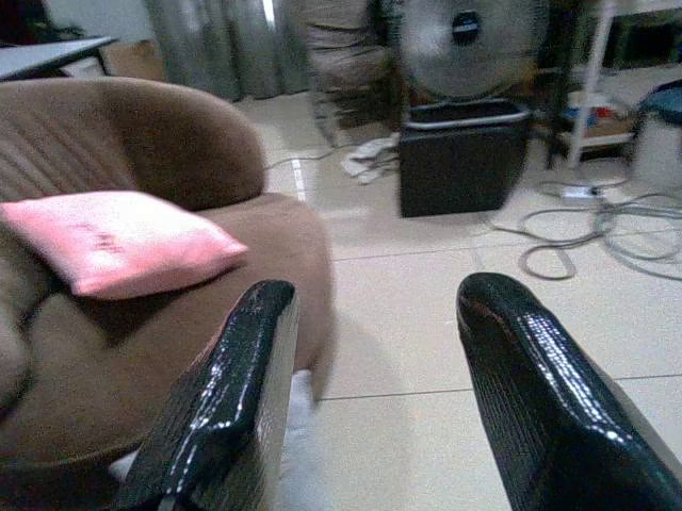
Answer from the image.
Taking the surface at [485, 418] as the closer one, how much farther is the surface at [85, 284]? 49.6 centimeters
Tell me if the surface at [36, 203] is farther away than the surface at [513, 347]. Yes
In this image, is the surface at [386, 400] over 230 centimeters away from the camera? No
From this vantage point, how far off is the surface at [248, 129]? 102.4 centimeters
How far off is the surface at [281, 286] from whoever took this picture? 9.4 centimeters
